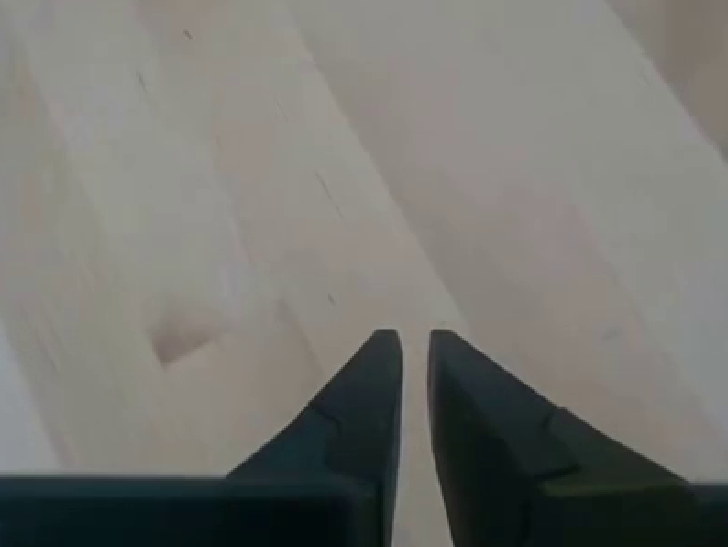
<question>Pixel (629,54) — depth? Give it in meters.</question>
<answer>0.190 m</answer>
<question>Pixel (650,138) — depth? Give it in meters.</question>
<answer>0.185 m</answer>
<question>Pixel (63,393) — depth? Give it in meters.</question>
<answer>0.198 m</answer>
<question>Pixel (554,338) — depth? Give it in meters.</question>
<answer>0.180 m</answer>
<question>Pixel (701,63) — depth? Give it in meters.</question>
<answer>0.187 m</answer>
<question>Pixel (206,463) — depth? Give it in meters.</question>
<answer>0.188 m</answer>
